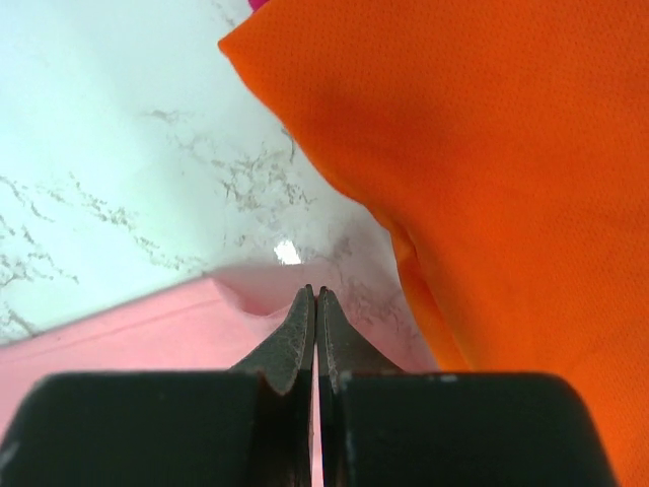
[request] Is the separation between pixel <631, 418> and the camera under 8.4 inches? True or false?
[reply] True.
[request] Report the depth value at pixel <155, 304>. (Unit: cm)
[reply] 20.2 centimetres.
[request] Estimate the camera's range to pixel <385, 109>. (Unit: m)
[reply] 0.099 metres.
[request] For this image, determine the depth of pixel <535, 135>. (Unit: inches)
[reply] 3.9 inches.
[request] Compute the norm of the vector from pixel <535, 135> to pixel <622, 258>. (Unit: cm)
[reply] 3.9 centimetres.
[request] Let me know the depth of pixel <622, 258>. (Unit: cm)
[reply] 10.1 centimetres.
